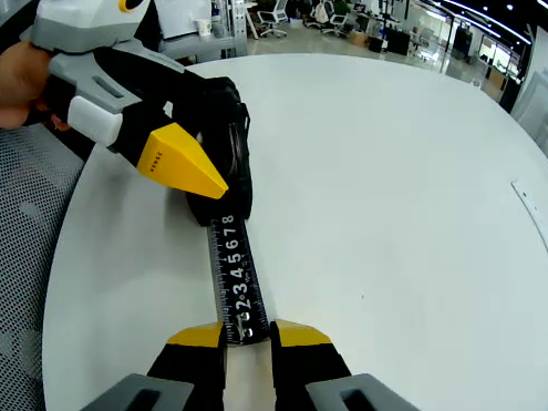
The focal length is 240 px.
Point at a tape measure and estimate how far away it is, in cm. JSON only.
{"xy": [245, 317], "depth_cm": 11.2}
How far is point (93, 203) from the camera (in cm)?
19.7
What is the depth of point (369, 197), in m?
0.173
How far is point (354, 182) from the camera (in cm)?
18.4
